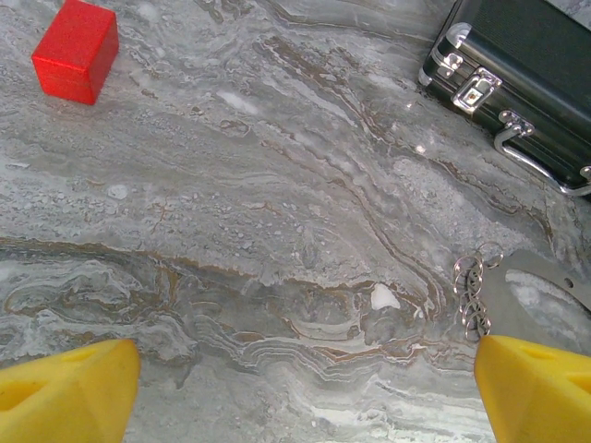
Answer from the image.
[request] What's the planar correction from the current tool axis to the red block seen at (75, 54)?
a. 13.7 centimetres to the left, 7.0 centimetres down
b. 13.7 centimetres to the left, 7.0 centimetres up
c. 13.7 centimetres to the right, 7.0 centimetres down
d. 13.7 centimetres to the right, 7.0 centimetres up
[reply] b.
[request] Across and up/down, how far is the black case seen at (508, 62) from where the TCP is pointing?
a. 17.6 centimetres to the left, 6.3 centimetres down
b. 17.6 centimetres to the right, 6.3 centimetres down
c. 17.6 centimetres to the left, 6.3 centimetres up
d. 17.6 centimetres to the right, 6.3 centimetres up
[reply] d.
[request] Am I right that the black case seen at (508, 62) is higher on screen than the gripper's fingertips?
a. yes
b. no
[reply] a.
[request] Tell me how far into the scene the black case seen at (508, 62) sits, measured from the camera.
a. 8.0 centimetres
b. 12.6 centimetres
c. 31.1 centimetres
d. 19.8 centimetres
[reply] c.
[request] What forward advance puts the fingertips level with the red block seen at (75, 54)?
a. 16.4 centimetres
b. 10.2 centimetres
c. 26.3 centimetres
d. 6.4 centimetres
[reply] a.
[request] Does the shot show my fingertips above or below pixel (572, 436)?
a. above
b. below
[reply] a.
